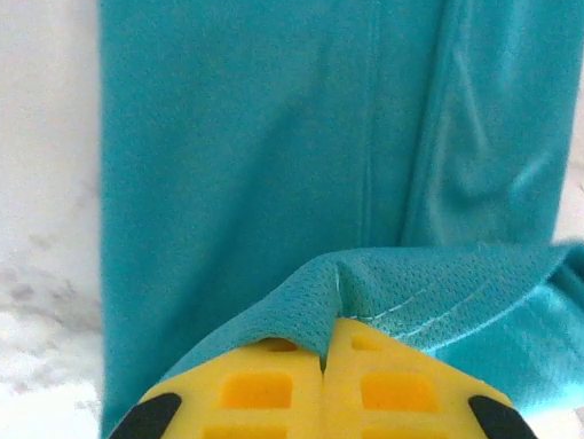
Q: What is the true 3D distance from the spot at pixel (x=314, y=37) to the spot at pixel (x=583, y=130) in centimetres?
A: ~17 cm
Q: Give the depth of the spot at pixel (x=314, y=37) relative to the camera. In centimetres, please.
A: I'd say 16 cm.
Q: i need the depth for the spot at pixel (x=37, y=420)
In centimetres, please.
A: 15 cm, roughly.
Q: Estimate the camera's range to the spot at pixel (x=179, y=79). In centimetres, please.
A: Looks like 15 cm.
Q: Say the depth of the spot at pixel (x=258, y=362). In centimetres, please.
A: Close to 8 cm.
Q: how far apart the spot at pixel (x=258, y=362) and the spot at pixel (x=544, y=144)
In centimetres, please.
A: My estimate is 21 cm.
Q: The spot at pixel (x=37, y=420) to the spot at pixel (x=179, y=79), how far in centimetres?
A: Roughly 12 cm.
